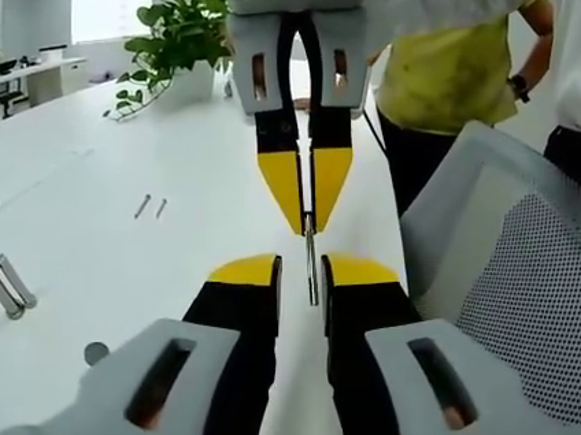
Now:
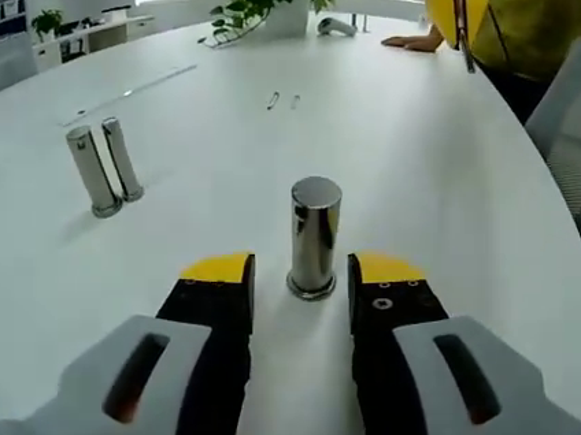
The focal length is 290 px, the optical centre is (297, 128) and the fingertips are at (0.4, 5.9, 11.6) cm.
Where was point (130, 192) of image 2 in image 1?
[28, 301]
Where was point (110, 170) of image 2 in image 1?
[9, 287]
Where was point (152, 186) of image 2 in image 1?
[43, 297]
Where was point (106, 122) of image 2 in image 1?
out of view
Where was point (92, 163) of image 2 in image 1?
out of view
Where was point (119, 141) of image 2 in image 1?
[11, 270]
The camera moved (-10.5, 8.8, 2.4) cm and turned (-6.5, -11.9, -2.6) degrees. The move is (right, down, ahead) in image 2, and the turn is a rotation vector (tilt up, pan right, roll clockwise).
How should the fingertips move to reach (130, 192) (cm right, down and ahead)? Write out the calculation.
Match in image 1: (28, 301)
Lens distortion: too large to triangulate
Depth by eye ≈ 18.7 cm
Right of the camera ≈ -12.4 cm
Down from the camera ≈ 4.8 cm
From the fingertips = (right, down, depth) - fingertips = (-12.4, 4.8, 18.7) - (0.4, 5.9, 11.6) = (-12.8, -1.1, 7.1) cm
Is that point where the fingertips would close? no
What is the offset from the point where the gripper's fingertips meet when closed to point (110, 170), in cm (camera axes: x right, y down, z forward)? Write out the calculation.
Match in image 1: (9, 287)
Lens distortion: too large to triangulate
Depth by eye ≈ 22.0 cm
Right of the camera ≈ -16.9 cm
Down from the camera ≈ 3.8 cm
From the fingertips = (right, down, depth) - fingertips = (-16.9, 3.8, 22.0) - (0.4, 5.9, 11.6) = (-17.3, -2.1, 10.4) cm
Is that point where the fingertips would close? no
